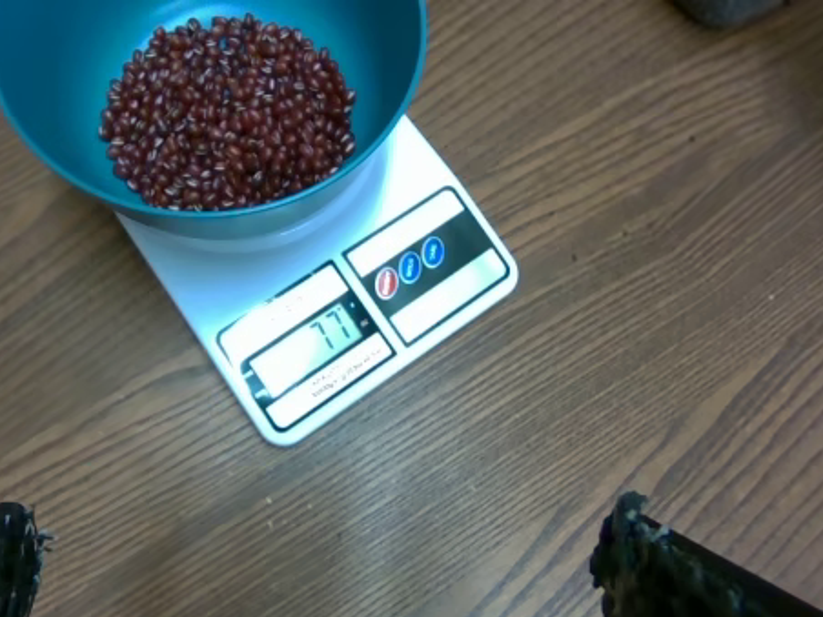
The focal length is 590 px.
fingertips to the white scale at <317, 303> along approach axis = 189 mm
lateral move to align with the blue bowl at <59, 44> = 115 mm to the left
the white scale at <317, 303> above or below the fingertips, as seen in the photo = above
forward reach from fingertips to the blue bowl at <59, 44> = 209 mm
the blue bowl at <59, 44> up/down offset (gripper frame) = 71 mm up
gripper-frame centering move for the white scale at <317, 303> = 4 mm to the left; 41 mm down
